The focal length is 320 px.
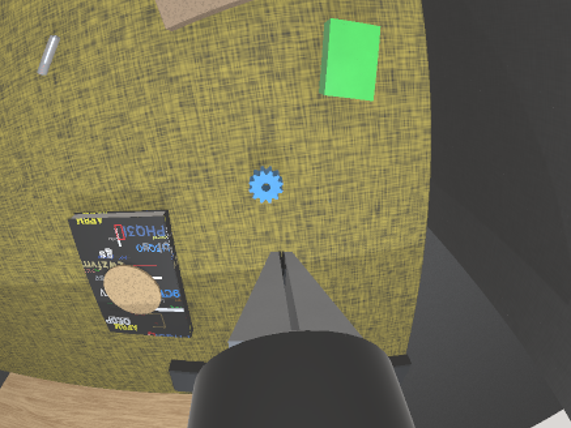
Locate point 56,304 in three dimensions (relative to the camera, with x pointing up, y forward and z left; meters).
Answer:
(-0.165, 0.447, 0.401)

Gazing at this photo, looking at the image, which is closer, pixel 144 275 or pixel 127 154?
pixel 127 154

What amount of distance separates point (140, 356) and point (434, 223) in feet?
3.08

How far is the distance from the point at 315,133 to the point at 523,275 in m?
0.57

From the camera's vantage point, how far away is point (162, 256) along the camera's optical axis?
388mm

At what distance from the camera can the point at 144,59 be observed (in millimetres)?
300

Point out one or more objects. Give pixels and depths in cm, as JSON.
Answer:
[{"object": "coaster", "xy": [132, 289], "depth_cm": 40.5}, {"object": "block", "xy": [349, 59], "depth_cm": 28.6}, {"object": "book", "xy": [137, 249], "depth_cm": 38.2}, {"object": "battery", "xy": [48, 55], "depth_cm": 27.1}, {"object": "gear", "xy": [265, 189], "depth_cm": 36.2}]

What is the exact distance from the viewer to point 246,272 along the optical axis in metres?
0.43

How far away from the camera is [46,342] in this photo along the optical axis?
0.49m

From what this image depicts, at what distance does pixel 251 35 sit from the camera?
300mm

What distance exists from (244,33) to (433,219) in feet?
3.00

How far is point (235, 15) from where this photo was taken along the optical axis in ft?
0.95

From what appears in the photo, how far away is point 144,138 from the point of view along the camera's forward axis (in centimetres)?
34.0

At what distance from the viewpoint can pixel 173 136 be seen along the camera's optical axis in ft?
1.12

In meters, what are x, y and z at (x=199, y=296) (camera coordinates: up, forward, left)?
(-0.122, 0.444, 0.125)

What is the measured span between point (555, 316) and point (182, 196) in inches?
27.10
